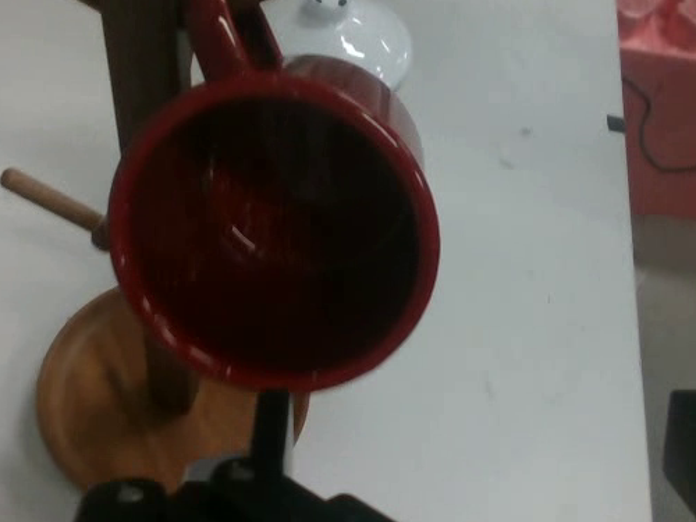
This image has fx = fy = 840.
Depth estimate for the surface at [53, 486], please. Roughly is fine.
44 centimetres
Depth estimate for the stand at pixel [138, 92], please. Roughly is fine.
28 centimetres
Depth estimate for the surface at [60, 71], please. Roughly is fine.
63 centimetres
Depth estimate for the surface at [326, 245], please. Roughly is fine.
32 centimetres
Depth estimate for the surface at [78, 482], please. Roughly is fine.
44 centimetres
